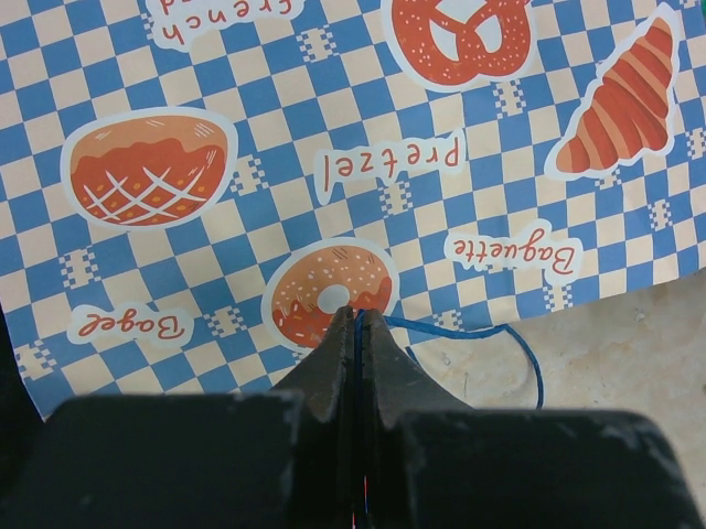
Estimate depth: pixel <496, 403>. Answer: It's about 31.3 centimetres away.
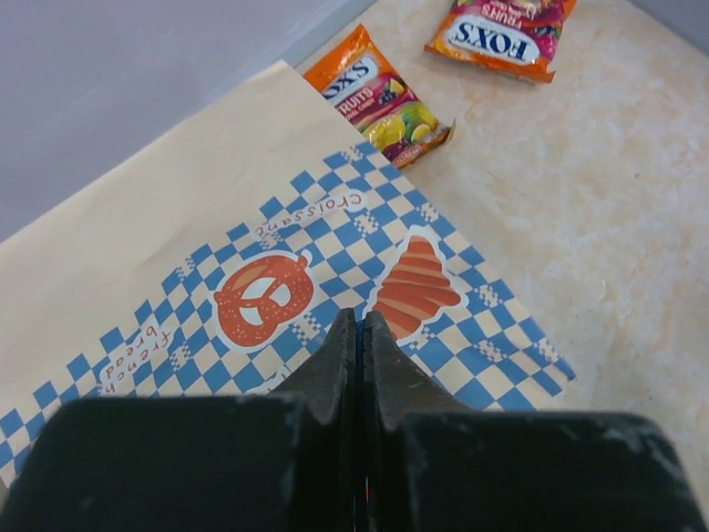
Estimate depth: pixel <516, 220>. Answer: It's about 43.3 centimetres away.
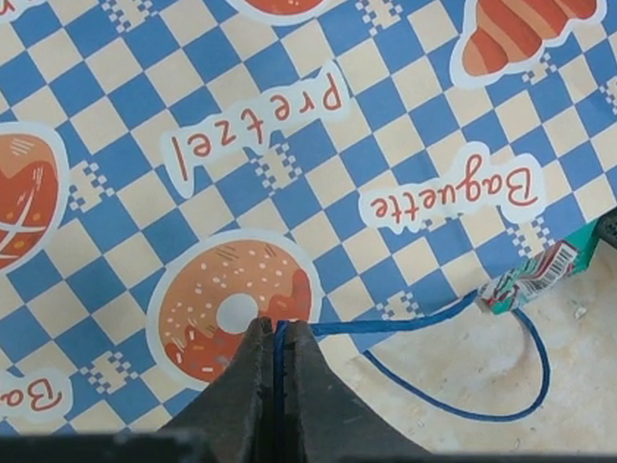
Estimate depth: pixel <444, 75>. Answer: It's about 19.6 centimetres away.
